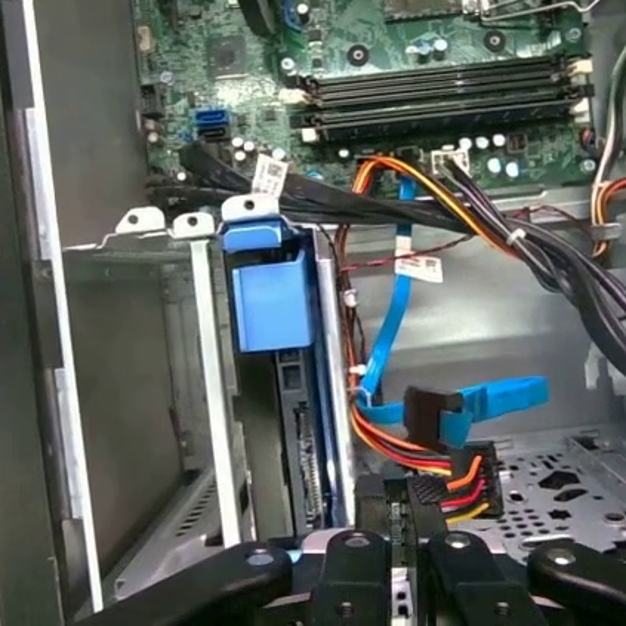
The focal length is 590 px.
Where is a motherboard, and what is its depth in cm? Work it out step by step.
Pixel: (314, 42)
Edge pixels: (138, 54), (588, 54)
Apparent span = 588 - 138 = 450 px
True span ≈ 24.5 cm
Depth = focal length × true span / apparent span = 590 × 24.5 / 450 = 32.1 cm
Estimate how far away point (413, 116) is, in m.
0.299
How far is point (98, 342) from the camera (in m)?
0.235
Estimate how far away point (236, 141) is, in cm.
30.9
